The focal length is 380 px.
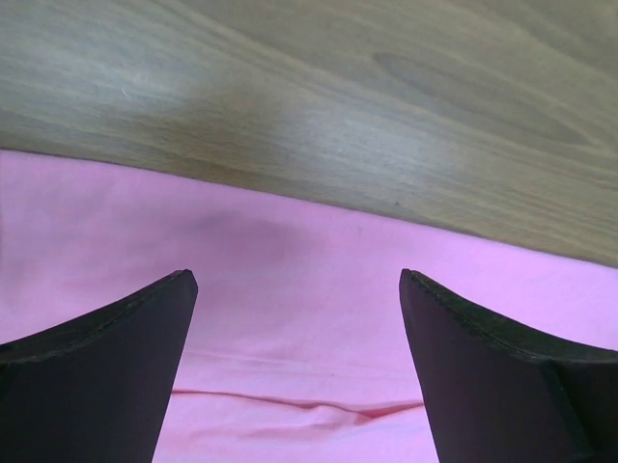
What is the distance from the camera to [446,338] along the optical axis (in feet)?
0.337

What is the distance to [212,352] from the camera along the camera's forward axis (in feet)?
0.660

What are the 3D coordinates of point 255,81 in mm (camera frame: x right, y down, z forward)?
(-26, -71, 171)

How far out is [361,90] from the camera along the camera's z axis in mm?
185

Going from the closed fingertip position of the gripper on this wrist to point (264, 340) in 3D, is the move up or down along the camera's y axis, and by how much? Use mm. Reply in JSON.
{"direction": "down", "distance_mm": 41}

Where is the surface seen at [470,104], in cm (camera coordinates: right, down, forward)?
(8.7, -7.2, 20.4)

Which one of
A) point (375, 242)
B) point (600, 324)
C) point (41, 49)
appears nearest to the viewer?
point (41, 49)

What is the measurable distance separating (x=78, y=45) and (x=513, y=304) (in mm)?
279

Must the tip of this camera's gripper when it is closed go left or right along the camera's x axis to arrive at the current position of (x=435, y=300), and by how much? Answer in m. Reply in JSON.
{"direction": "right", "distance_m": 0.043}

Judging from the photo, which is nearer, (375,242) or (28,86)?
(28,86)

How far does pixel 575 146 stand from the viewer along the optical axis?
232mm

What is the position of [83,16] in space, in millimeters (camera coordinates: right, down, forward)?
(-89, -86, 146)

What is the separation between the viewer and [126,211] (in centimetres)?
17.0

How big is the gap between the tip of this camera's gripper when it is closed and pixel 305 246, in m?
0.051

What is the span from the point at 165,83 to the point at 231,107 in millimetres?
29

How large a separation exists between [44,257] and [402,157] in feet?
0.584

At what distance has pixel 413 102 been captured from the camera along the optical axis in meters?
0.195

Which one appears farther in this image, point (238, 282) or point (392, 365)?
point (392, 365)

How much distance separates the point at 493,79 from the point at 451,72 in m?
0.027

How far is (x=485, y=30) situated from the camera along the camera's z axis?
0.195 meters

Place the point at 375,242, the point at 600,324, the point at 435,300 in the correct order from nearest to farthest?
1. the point at 435,300
2. the point at 375,242
3. the point at 600,324

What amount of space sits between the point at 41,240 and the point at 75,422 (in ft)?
0.386

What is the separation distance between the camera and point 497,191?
0.225m

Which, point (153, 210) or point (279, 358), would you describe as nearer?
point (153, 210)

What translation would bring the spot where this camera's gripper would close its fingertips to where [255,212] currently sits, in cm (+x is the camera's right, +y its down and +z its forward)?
(-2.2, -2.8, 3.8)

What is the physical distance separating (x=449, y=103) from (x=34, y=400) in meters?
0.208

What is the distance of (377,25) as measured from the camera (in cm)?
17.9
